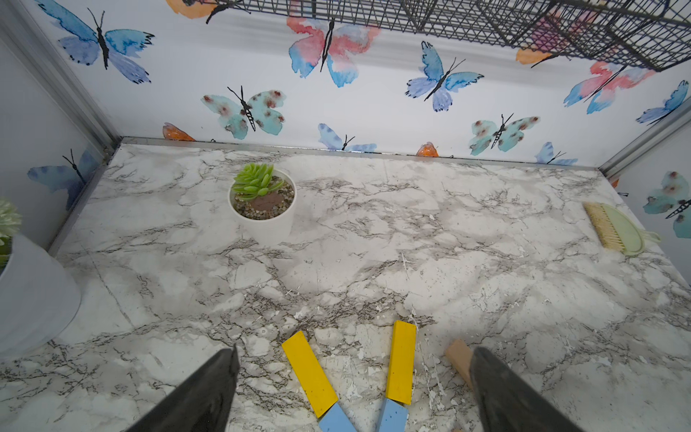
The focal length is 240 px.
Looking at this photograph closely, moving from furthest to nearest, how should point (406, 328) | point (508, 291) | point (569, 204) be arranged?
point (569, 204), point (508, 291), point (406, 328)

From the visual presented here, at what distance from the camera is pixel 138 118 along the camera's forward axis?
0.458m

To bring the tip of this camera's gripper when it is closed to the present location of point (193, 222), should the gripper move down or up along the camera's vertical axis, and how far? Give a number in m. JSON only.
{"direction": "up", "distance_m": 0.047}

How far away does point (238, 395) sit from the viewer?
29.1cm

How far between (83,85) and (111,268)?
30.6 centimetres

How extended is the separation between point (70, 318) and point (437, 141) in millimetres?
674

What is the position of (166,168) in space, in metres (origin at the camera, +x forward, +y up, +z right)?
(0.437, 0.087, -0.329)

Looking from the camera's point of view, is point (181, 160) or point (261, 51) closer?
point (261, 51)

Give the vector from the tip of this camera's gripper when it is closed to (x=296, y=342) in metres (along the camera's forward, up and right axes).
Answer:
(0.219, -0.099, -0.069)

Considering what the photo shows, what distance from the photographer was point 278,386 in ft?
0.987

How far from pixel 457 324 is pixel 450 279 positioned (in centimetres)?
6.8

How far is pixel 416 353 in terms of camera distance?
13.50 inches

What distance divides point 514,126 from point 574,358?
43.3 cm

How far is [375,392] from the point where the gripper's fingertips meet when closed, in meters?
0.271

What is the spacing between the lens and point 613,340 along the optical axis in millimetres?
395

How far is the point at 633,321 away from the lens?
417 millimetres

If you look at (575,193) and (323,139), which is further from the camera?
(575,193)

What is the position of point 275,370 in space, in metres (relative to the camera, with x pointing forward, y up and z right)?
(0.309, -0.180, -0.093)

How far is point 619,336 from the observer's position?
399 millimetres

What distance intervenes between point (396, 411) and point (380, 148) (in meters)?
0.460

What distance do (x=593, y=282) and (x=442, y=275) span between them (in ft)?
0.974

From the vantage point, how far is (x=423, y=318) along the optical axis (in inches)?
14.52

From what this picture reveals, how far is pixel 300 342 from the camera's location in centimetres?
31.5

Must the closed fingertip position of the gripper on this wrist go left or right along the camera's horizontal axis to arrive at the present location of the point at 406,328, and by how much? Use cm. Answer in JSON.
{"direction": "right", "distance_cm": 8.2}

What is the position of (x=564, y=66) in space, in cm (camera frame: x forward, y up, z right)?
(45.1, 27.0, 40.4)

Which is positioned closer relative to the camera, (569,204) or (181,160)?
(181,160)

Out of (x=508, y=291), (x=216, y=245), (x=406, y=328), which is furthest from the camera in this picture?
(x=508, y=291)
